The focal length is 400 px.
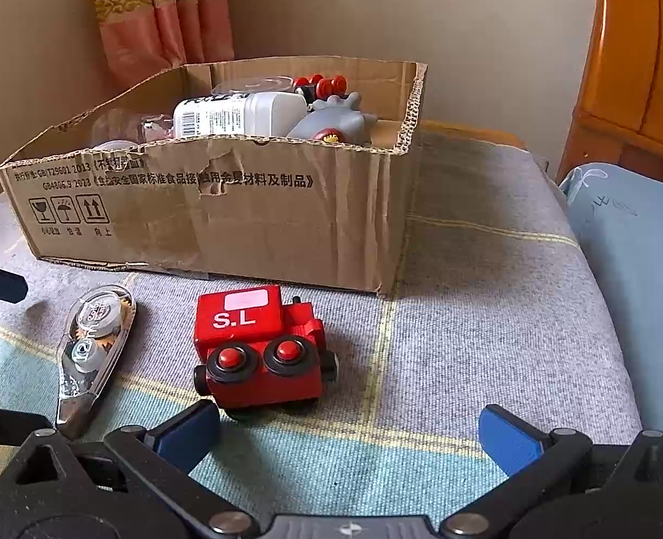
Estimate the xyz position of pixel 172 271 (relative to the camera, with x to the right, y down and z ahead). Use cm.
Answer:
(-8.9, -0.1, 21.4)

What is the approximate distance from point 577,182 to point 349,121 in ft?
1.83

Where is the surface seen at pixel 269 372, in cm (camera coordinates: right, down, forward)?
(-2.1, 3.4, 13.1)

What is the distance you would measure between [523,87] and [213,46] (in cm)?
64.9

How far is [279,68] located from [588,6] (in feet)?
2.31

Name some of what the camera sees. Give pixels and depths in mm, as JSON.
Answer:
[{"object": "red toy train", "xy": [259, 353], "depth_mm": 140}, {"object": "pink curtain", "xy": [159, 1], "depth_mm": 528}, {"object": "box", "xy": [235, 212], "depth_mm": 180}, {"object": "grey toy", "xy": [335, 120], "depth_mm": 231}, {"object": "dispenser", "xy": [94, 345], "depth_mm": 166}, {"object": "white bottle", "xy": [238, 115], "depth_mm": 253}]

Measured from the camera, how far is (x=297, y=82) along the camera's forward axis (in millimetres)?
309

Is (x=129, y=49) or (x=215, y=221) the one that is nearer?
(x=215, y=221)

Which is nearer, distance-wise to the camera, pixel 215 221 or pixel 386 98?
pixel 215 221

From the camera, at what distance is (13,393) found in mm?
154

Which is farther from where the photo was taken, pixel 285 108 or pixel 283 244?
pixel 285 108

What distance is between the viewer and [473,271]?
0.708 ft

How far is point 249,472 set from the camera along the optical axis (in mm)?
133

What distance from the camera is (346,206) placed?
0.545 ft

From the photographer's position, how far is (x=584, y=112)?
1.862 ft

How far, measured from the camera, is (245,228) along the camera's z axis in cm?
18.5

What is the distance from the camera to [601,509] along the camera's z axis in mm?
47

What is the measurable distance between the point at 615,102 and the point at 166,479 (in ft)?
2.54
